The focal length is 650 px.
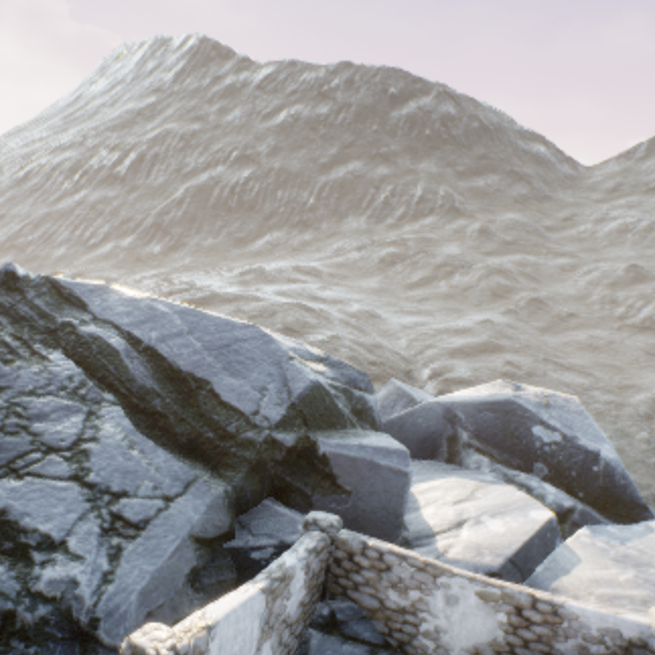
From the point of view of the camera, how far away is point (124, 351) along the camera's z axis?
16.0m

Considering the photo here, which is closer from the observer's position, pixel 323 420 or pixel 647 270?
pixel 323 420

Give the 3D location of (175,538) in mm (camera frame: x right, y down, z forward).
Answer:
(-2964, 4075, 12021)

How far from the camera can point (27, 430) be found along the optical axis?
13.1m

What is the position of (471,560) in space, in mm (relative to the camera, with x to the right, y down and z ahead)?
(3110, 5255, 14850)

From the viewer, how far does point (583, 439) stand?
2104 cm

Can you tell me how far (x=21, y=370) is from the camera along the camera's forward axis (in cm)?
1441

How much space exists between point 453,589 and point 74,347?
1050cm

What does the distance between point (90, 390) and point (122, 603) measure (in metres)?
5.54

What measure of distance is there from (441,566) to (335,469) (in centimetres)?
368

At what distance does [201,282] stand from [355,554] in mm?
44024

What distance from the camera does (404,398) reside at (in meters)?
25.9

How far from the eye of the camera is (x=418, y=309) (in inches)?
2231

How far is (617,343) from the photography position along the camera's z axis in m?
53.5

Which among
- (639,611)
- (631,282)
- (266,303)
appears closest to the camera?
(639,611)

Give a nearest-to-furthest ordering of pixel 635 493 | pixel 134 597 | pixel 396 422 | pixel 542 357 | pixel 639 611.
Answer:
1. pixel 134 597
2. pixel 639 611
3. pixel 635 493
4. pixel 396 422
5. pixel 542 357

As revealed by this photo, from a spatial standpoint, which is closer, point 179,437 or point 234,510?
point 234,510

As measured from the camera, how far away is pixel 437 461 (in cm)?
2194

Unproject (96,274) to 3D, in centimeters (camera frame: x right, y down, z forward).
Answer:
(-2585, -571, 6932)

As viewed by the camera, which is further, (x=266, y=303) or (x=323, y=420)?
(x=266, y=303)

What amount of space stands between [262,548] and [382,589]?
2.78 meters

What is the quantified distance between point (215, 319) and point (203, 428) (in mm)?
3806

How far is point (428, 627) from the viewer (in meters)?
12.9
